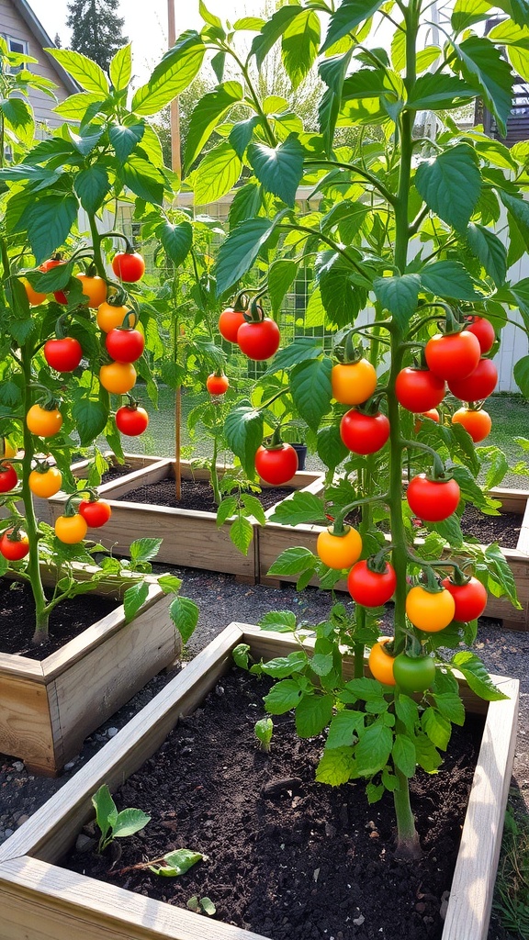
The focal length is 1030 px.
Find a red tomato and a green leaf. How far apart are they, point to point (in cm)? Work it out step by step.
Red tomato: pixel (453, 354), depth ≈ 123.7 cm
Green leaf: pixel (488, 75), depth ≈ 123.9 cm
Difference in the image plane ≈ 33.8 cm
Depth difference = 123.9 - 123.7 = 0.2 cm
Distance = √(difference in the image plane² + depth difference²) = √(33.8² + 0.2²) = 33.8 cm
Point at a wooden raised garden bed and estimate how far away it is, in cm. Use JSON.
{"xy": [179, 522], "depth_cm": 305.3}
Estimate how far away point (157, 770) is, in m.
1.794
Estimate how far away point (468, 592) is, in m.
1.439
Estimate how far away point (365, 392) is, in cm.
128.6
